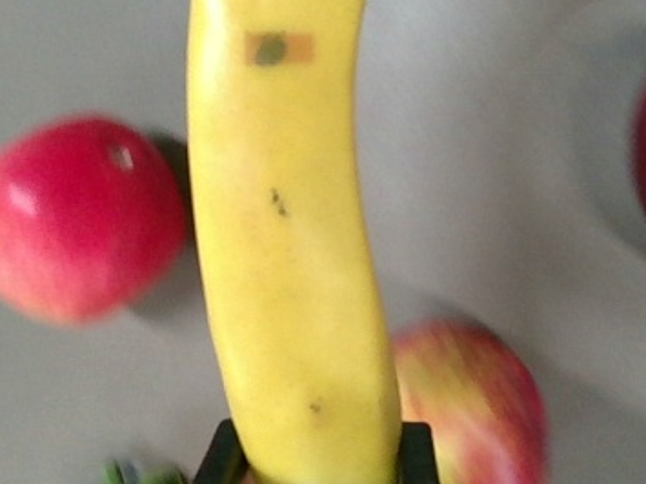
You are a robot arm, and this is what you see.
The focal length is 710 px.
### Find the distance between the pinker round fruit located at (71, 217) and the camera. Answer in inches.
9.6 in

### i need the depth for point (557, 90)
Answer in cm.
23.8 cm

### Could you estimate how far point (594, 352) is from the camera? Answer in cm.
24.4 cm

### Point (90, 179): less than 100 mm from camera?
no

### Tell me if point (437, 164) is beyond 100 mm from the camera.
yes

